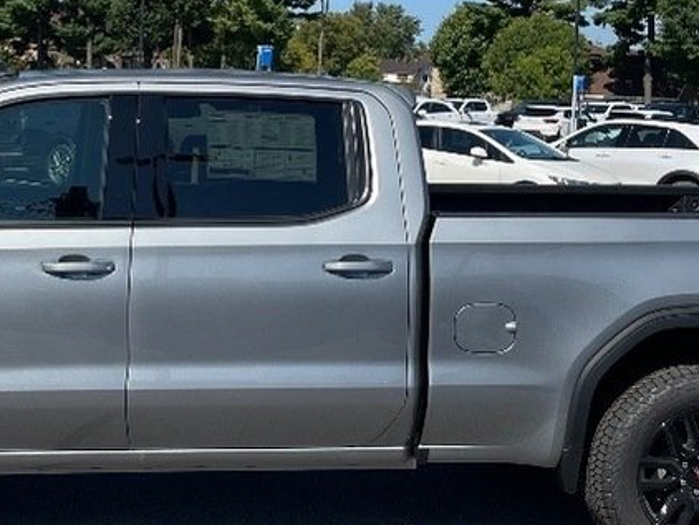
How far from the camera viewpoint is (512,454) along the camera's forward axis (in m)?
5.89

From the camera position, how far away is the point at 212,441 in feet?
18.2

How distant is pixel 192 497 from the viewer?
669cm

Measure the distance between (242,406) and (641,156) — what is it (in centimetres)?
2072

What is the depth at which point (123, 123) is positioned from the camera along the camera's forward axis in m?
5.54

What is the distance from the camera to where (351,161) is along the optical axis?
5.73 m

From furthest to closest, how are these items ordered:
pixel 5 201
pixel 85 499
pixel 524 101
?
pixel 524 101 → pixel 85 499 → pixel 5 201

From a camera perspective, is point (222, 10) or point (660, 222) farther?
point (222, 10)

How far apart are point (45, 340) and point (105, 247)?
384 millimetres

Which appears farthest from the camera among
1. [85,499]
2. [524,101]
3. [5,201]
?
[524,101]

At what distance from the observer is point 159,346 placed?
17.8 ft

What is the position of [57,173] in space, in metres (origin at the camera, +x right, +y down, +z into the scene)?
(-1.05, -0.32, 5.48)

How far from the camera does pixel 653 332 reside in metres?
5.87

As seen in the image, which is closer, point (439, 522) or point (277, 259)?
point (277, 259)

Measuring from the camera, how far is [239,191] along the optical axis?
5.61 metres

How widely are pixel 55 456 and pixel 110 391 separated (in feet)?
1.01

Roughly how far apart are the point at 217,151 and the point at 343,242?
0.57m

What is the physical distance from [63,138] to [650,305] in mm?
2217

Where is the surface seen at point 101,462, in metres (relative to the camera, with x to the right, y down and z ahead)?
(-0.88, 0.71, 5.50)

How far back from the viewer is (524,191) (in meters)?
7.14

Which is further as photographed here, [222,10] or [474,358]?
[222,10]

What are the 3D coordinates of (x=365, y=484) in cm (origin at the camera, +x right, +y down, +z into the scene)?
(6, 99, 710)

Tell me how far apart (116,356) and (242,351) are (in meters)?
0.45
